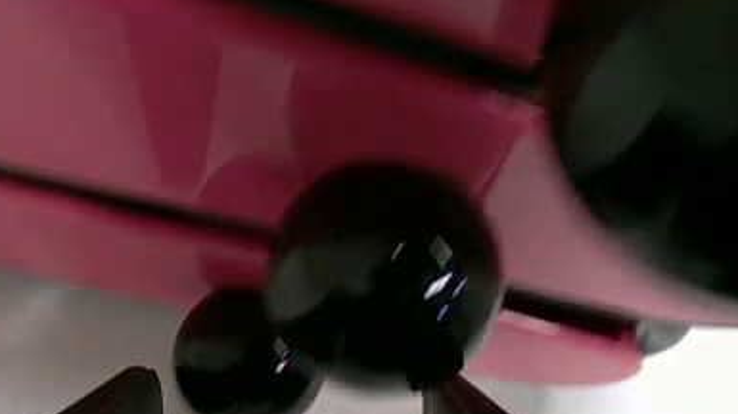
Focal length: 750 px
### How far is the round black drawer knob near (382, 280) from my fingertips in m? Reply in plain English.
Right now, the round black drawer knob near (382, 280) is 0.068 m from the gripper tips.

